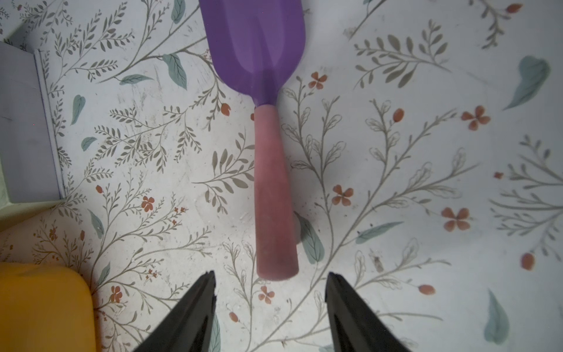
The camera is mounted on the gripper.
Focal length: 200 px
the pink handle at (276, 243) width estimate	2.2 cm
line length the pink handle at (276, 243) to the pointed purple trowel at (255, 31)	13.7 cm
